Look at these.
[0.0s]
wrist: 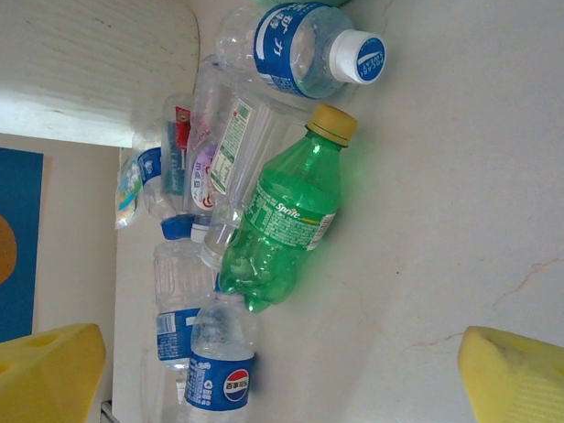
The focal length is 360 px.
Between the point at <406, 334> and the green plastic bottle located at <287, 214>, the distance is 10.4 cm.
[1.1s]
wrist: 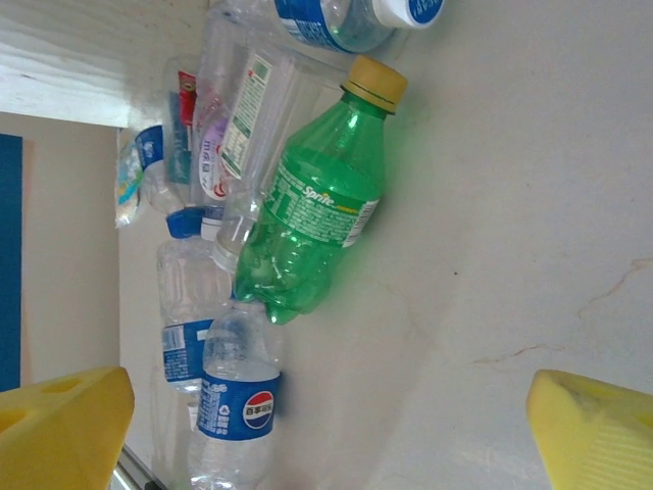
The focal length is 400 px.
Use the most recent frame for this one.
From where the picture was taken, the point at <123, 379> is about 9.4 cm away.
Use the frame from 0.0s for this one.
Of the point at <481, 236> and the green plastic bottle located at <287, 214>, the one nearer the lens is the point at <481, 236>.
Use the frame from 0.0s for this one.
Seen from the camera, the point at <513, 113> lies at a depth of 18.5 cm.
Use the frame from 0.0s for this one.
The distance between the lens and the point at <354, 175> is 26.2 cm.
